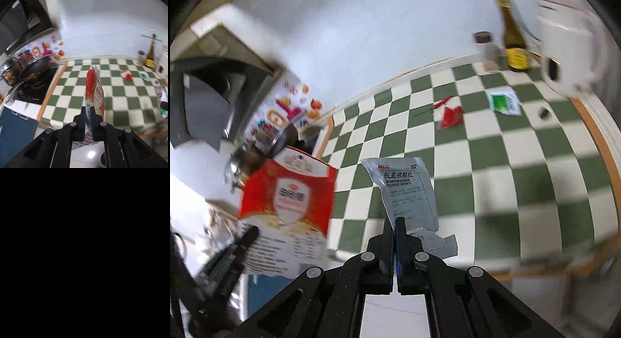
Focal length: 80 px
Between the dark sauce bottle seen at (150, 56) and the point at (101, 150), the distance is 112.0 cm.
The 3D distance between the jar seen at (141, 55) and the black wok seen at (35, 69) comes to 85.2 cm.
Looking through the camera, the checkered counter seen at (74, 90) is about 44.3 cm away.
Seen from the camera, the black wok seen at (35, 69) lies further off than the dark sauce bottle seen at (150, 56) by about 16.1 cm.
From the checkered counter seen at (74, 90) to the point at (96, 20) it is 50.1 cm.
